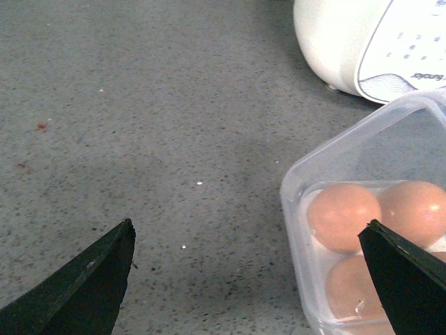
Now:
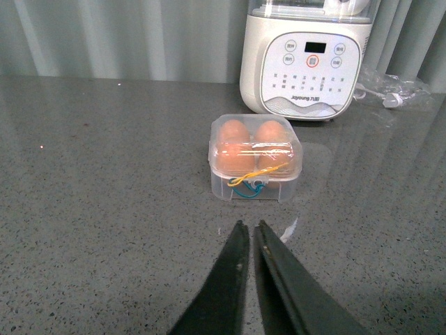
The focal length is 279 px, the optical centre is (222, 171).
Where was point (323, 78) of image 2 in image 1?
out of view
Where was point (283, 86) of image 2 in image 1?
[406, 57]
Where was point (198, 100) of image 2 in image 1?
[223, 47]
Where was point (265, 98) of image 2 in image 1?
[362, 76]
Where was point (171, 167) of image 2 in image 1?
[220, 253]
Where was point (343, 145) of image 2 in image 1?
out of view
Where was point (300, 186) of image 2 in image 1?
out of view
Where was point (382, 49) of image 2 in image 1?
out of view
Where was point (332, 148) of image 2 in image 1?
out of view
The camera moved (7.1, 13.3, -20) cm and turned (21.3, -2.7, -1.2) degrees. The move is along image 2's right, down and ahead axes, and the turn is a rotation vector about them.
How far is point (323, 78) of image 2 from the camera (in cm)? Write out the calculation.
Same point in image 1: out of view, so can't triangulate
Depth by eye ≈ 43.8 cm
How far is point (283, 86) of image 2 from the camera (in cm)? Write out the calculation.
Same point in image 1: (406, 57)
Lens distortion: small
With the camera's turn undone = (406, 57) rotated by (-21.3, 2.7, 1.2) degrees = (412, 169)
Parallax in x = 412 − 283 = 129 px
Pixels from centre = 412 − 222 = 190 px
Depth = (focal length × move right − pixels from centre × move ahead) ÷ parallax = (279 × 7.1 − 190 × (-20)) ÷ 129 = (1980.9 − (-3800)) ÷ 129 = 5780.9 ÷ 129 = 44.8 cm
